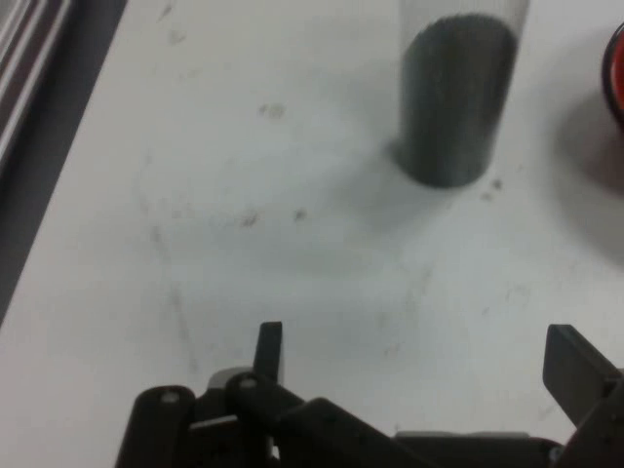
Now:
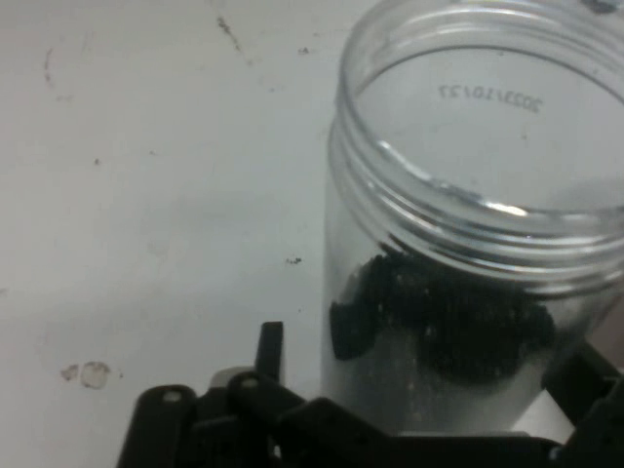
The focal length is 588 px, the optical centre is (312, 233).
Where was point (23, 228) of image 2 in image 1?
[236, 34]
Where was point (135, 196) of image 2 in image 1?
[302, 20]
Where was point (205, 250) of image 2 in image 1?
[342, 53]
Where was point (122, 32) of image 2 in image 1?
out of view
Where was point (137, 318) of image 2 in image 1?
[299, 87]
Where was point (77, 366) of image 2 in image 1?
[265, 108]
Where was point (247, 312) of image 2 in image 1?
[363, 89]
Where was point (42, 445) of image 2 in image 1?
[246, 142]
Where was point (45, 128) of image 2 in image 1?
out of view
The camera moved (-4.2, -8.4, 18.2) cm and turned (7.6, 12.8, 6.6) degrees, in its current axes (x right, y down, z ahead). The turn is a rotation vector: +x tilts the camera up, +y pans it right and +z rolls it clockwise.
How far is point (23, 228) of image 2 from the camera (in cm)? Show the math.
Match in image 1: (236, 34)
Lens distortion: small
Corrected for the turn = (236, 34) rotated by (-7.6, -12.8, -6.6) degrees = (82, 127)
Shift in y = 127 − 228 = -101 px
Pixels from centre = 127 − 233 = -106 px
Depth = (focal length × move down − pixels from centre × move ahead) ÷ shift = (588 × (-8.4) − (-106) × 18.2) ÷ (-101) = (-4939.2 − (-1929.2)) ÷ (-101) = -3010 ÷ (-101) = 29.8 cm
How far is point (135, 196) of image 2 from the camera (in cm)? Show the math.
Match in image 1: (302, 20)
Lens distortion: small
Corrected for the turn = (302, 20) rotated by (-7.6, -12.8, -6.6) degrees = (151, 109)
Shift in y = 109 − 196 = -87 px
Pixels from centre = 109 − 233 = -124 px
Depth = (focal length × move down − pixels from centre × move ahead) ÷ shift = (588 × (-8.4) − (-124) × 18.2) ÷ (-87) = (-4939.2 − (-2256.8)) ÷ (-87) = -2682.4 ÷ (-87) = 30.8 cm
